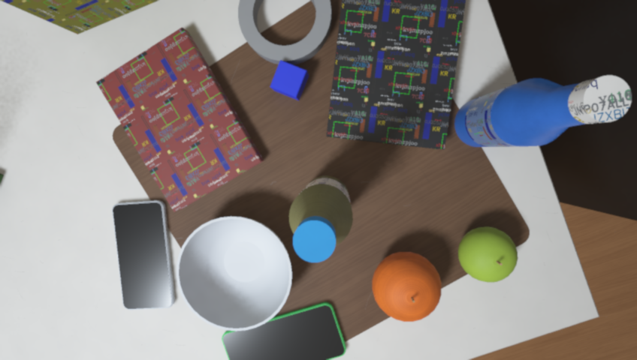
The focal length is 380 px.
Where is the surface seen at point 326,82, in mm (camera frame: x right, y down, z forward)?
(10, -124, 485)

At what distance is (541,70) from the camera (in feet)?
2.784

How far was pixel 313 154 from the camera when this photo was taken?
0.494m

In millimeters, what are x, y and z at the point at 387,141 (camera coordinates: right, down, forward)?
(82, -46, 459)

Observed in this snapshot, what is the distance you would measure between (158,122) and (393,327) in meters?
0.401

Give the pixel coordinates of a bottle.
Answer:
(539,111)

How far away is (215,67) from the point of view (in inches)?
19.36

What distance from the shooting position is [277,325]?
1.660ft

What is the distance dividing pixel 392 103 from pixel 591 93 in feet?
0.746

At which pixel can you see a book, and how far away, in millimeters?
(179, 120), 479 millimeters

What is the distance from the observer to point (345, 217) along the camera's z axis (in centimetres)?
34.0

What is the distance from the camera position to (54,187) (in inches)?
20.36

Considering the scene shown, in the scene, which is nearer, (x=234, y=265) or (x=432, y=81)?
(x=432, y=81)

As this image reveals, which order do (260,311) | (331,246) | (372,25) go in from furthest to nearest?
(260,311)
(372,25)
(331,246)

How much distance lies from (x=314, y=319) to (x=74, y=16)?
1.558 ft

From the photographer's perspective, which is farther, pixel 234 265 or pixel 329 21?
pixel 234 265

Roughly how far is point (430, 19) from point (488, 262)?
0.287 meters

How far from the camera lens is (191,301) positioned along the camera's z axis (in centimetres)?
46.7

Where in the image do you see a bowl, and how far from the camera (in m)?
[233, 273], 0.508 m

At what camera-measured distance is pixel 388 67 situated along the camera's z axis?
17.81 inches
